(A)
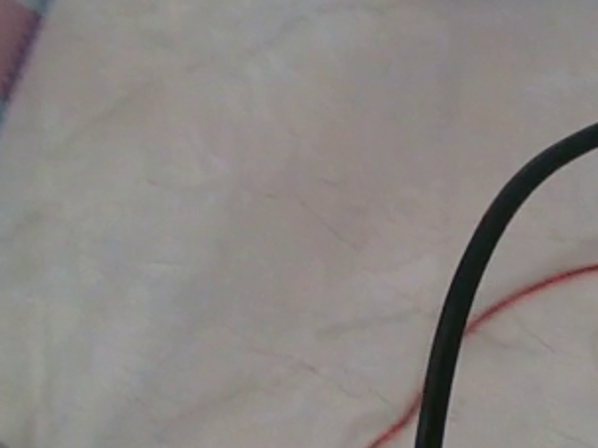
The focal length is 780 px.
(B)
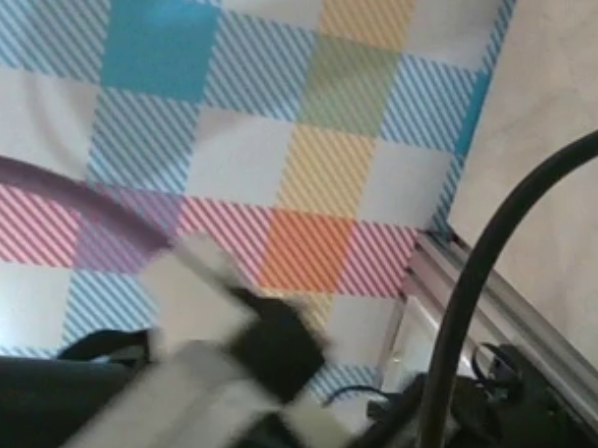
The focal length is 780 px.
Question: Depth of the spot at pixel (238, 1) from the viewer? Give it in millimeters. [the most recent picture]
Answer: 691 mm

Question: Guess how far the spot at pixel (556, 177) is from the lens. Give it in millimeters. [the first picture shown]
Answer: 343 mm

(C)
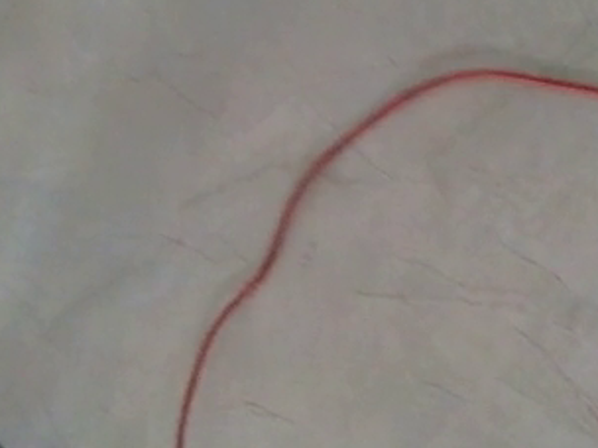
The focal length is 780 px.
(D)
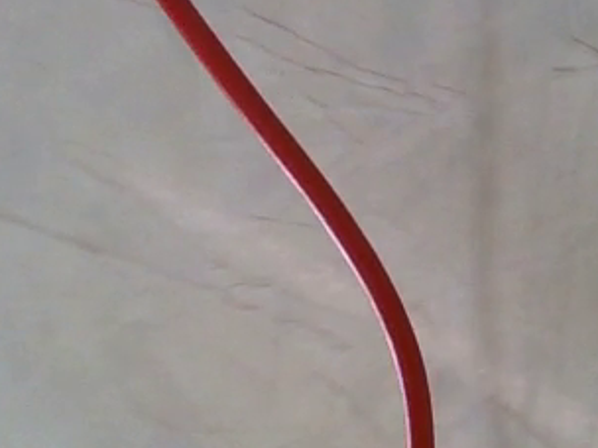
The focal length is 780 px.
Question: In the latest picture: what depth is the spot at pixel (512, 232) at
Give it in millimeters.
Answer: 121 mm

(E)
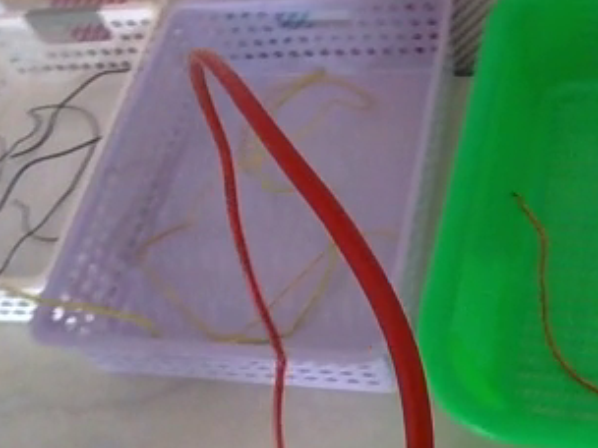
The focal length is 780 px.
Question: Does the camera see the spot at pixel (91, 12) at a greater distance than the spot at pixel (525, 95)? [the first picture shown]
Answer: yes

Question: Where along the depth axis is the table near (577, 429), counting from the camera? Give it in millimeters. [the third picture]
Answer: 246 mm

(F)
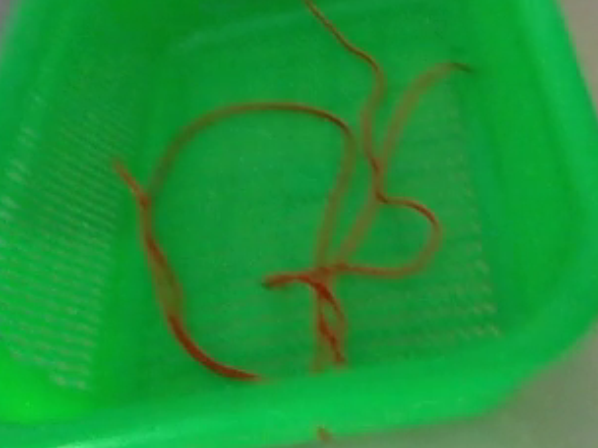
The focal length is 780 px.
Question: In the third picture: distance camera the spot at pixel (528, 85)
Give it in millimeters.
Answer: 286 mm

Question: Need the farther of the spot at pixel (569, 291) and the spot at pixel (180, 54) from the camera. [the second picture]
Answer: the spot at pixel (180, 54)

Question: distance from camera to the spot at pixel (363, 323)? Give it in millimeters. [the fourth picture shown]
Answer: 136 mm

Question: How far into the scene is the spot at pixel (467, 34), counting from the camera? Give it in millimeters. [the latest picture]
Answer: 455 mm

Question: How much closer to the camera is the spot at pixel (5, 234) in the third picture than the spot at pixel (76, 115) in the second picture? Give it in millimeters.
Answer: 172 mm

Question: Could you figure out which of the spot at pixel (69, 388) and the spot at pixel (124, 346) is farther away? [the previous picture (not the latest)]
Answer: the spot at pixel (69, 388)

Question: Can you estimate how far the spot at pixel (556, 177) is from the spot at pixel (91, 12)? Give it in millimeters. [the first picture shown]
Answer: 449 mm

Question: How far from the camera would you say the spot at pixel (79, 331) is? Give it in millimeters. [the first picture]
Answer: 549 mm

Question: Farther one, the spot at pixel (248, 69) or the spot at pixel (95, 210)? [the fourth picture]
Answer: the spot at pixel (95, 210)

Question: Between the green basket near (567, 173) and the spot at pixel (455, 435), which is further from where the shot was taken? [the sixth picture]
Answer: the spot at pixel (455, 435)

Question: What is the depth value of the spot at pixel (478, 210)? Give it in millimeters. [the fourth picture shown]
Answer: 123 mm

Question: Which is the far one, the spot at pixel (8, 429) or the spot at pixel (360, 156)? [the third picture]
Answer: the spot at pixel (8, 429)

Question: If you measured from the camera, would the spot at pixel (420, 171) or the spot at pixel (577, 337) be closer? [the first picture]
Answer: the spot at pixel (577, 337)

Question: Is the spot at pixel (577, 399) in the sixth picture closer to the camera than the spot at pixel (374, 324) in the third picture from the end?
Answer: no

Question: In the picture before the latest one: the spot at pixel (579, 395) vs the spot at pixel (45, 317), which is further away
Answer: the spot at pixel (45, 317)

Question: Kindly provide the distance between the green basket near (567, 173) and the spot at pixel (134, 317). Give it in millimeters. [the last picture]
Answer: 225 mm

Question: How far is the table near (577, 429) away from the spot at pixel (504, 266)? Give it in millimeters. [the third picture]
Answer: 64 mm

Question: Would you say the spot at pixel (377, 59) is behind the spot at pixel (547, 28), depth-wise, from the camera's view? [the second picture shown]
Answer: yes

